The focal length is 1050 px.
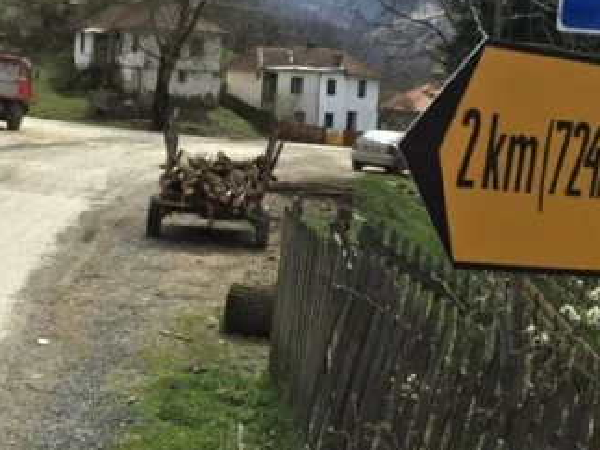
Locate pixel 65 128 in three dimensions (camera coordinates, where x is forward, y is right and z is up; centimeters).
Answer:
(3960, -889, 366)

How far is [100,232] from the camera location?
14.4 meters

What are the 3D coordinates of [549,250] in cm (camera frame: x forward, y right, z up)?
(176, 41, -4)

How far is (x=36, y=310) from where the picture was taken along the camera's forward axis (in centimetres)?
942

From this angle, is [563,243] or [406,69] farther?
[406,69]

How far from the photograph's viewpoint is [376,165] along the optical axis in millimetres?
29983

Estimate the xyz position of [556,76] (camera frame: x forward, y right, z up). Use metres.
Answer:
(1.76, 0.42, 0.24)

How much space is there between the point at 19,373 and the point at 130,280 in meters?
4.01

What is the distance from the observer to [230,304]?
9080 mm

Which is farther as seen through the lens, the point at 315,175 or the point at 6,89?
the point at 6,89

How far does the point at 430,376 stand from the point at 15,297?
21.3 feet

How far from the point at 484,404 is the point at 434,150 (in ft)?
7.29

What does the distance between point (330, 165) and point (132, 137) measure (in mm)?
10629

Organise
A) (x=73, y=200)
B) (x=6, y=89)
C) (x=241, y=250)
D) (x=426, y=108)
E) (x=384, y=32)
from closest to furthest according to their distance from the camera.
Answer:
(x=426, y=108), (x=241, y=250), (x=73, y=200), (x=384, y=32), (x=6, y=89)

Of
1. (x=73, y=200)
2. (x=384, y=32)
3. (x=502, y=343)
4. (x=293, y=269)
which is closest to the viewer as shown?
(x=502, y=343)

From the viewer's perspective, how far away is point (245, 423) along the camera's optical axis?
6.53 metres

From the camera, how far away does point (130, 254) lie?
12937 millimetres

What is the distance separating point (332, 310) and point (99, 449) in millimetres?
1603

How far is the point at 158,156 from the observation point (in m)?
27.2

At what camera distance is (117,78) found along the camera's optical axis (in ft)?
221

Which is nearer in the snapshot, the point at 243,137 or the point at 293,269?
the point at 293,269

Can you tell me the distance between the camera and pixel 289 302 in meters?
7.01

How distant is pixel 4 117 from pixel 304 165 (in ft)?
34.7
